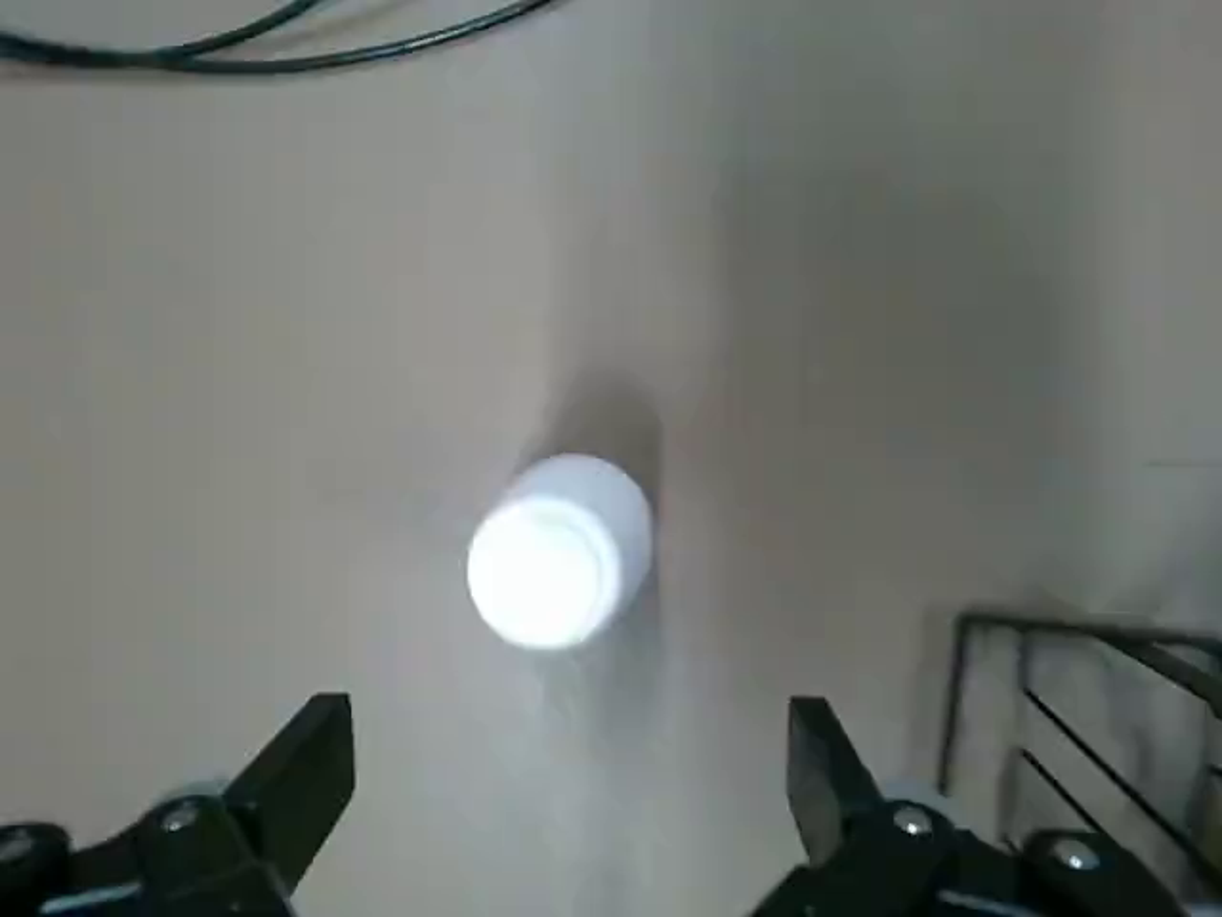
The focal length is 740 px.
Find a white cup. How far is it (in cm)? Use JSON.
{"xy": [558, 547], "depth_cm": 25.8}
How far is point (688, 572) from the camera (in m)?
0.343
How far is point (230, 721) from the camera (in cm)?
36.6
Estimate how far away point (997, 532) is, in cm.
33.0
